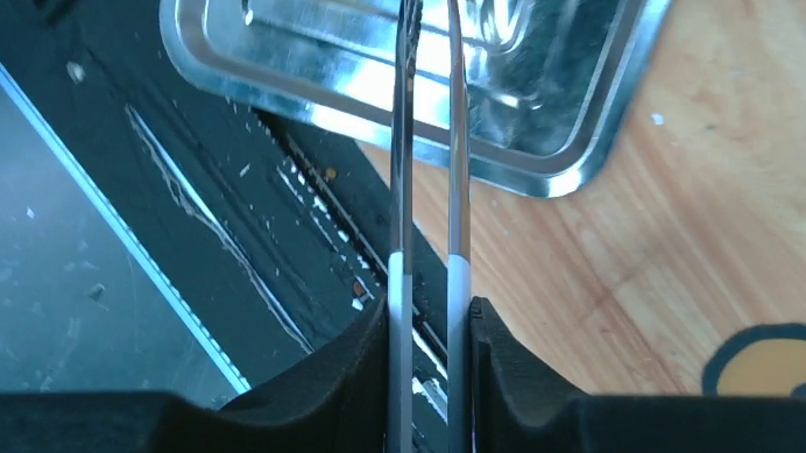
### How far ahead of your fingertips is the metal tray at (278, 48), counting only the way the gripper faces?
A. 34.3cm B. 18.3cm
B

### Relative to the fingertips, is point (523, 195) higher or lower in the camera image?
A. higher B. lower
A

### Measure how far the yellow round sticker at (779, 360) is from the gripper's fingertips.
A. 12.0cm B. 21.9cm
B

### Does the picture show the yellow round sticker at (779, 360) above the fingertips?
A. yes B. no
B

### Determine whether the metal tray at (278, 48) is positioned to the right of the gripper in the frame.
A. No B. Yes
A

